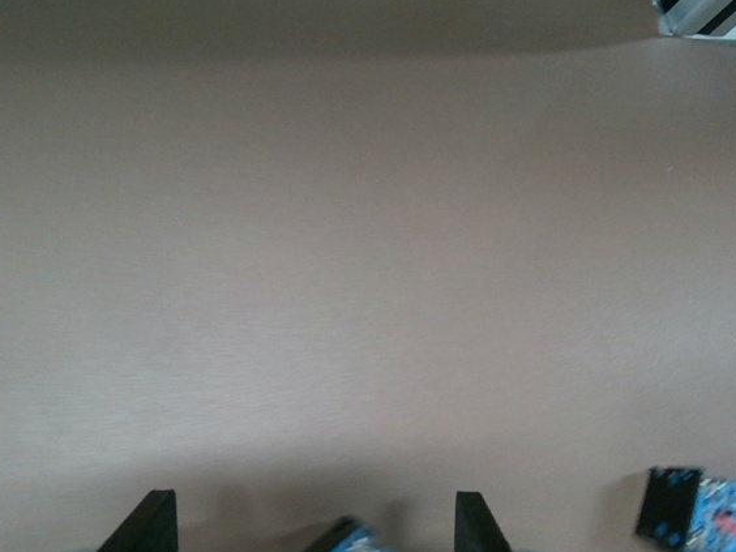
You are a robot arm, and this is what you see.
Test item: indicate whether the red button near x=731, y=525 is located left or right of the gripper.
Right
How far in front of the end effector tip, along its axis, is the red button near x=731, y=525? Answer in centimeters. No need to be exact.
Approximately 4 cm
Using the camera on my hand, how far up or down is the red button near x=731, y=525 from where I point? Answer in centimeters. No need to be exact.
3 cm down
